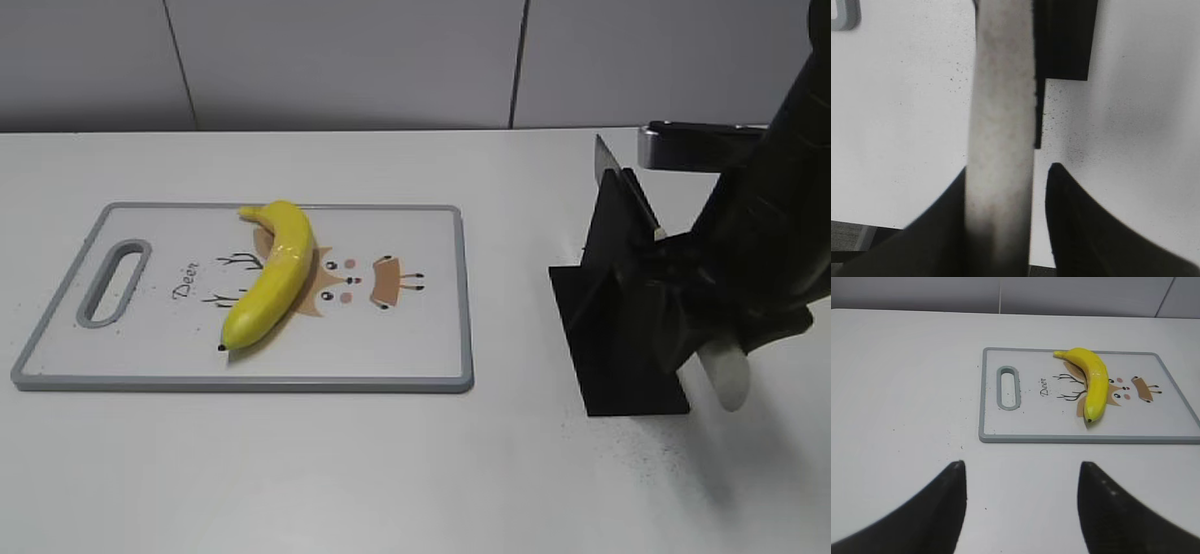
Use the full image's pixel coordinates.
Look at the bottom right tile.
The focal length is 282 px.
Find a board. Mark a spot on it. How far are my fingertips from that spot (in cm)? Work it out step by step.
Where the fingertips would meet: pixel (1022, 484), depth ≈ 12.0 cm
Board: pixel (1028, 421), depth ≈ 44.5 cm
Ahead = object depth − fingertip depth = 44.5 − 12.0 = 32.5 cm
Right of the fingertips ≈ 1.5 cm
Down from the fingertips ≈ -1.1 cm
Distance = √(ahead² + right² + down²) = √(32.5² + 1.5² + (-1.1)²) = 32.6 cm
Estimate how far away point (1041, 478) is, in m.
0.385
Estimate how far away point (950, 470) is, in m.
0.105
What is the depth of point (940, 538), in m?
0.085
